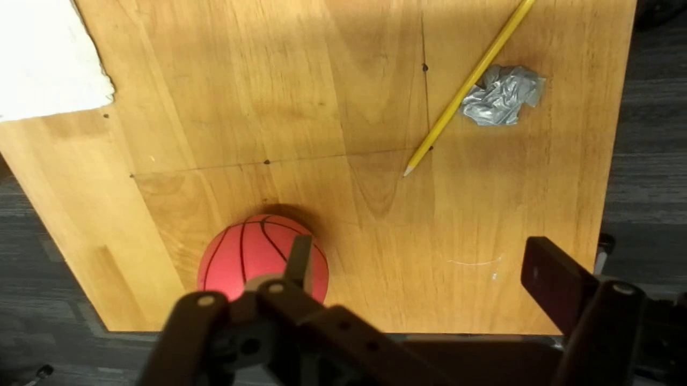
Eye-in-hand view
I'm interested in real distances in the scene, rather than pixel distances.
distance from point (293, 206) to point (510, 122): 21.2 centimeters.
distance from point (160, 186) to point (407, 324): 30.8 centimeters.
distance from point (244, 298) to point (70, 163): 39.6 centimeters.
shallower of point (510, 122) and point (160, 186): Point (510, 122).
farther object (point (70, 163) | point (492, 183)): Point (70, 163).
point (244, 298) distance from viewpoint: 11.7 centimeters.
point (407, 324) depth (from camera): 44.8 centimeters.
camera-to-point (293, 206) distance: 39.5 centimeters.
